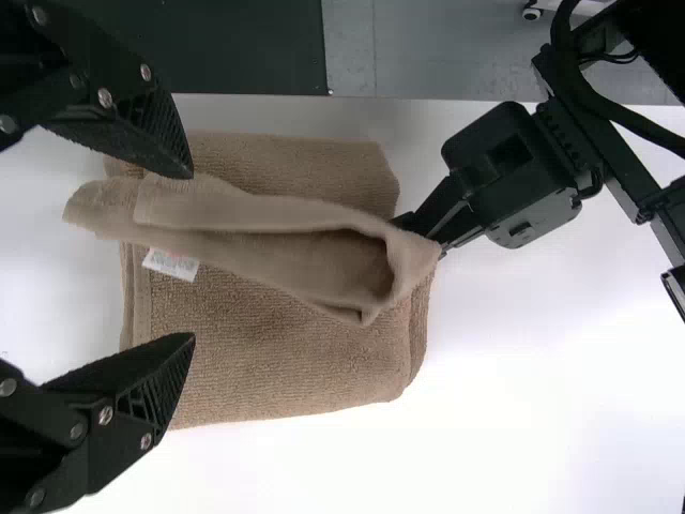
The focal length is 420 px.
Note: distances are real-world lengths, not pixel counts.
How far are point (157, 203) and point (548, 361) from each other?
1.284 ft

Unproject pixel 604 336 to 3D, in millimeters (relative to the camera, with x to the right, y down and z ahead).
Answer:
(279, 90, 454)

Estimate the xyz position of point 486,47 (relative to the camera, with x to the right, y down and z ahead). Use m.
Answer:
(0.417, -0.622, 1.255)

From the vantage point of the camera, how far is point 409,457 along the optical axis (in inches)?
15.07

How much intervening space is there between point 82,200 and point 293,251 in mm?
124

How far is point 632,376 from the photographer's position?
48.6 centimetres

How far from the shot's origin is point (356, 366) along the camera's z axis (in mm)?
303

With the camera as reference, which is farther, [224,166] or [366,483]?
[366,483]

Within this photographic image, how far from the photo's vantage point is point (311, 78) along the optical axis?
751 millimetres

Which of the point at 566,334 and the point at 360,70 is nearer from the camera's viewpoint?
the point at 566,334

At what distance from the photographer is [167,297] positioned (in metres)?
0.268

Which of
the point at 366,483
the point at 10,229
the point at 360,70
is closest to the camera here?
the point at 10,229

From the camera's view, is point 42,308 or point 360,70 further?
point 360,70

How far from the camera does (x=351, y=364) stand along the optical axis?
302 millimetres

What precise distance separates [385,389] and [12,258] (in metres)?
0.259

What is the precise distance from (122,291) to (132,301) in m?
0.019

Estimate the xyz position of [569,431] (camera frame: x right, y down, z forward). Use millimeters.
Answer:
(246, 196, 461)

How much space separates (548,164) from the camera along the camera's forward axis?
221mm

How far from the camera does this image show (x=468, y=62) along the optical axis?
125.4 cm

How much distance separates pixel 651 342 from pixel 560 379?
0.465 ft

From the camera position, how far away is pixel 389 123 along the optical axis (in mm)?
312

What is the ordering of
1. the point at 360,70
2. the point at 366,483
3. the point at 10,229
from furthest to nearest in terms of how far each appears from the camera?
the point at 360,70 > the point at 366,483 > the point at 10,229

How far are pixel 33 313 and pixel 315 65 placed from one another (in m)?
0.630
